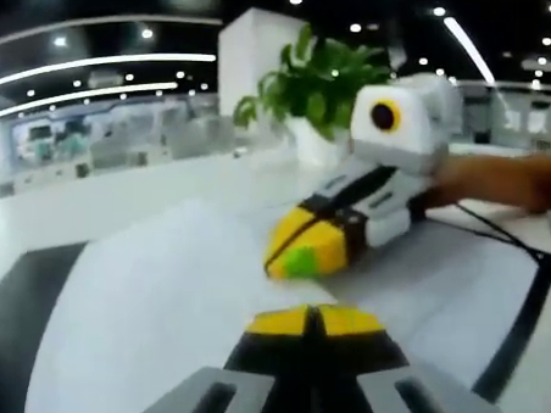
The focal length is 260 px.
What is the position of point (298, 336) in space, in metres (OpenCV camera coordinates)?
(0.007, 0.049, 0.086)

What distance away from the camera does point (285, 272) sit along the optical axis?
0.534ft

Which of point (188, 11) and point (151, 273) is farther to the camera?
point (188, 11)

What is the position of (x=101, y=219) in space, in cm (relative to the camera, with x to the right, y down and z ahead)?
(-28.7, 3.0, 34.6)

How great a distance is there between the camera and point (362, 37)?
3165 millimetres

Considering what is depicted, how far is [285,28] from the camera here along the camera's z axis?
2.742 metres

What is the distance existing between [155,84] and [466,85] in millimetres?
6157

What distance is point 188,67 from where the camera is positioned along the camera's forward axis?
4.337m

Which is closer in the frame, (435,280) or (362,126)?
(435,280)

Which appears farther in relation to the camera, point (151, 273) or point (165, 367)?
point (151, 273)

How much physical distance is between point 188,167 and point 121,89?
4.652 m

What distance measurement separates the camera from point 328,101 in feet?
1.616

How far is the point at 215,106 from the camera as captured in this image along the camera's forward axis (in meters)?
5.301

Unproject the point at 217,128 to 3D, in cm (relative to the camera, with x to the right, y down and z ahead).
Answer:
(-50.1, -64.2, 203.6)

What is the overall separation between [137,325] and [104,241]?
177 millimetres

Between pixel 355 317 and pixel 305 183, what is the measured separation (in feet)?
1.306

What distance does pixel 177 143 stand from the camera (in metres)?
1.837

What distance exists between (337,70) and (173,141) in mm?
1660

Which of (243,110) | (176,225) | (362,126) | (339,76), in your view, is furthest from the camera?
(243,110)

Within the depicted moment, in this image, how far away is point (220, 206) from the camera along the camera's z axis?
0.385m

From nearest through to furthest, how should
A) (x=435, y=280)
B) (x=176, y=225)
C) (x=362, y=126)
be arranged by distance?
(x=435, y=280) → (x=362, y=126) → (x=176, y=225)

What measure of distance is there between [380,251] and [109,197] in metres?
0.540

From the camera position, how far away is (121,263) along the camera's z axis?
0.219 m
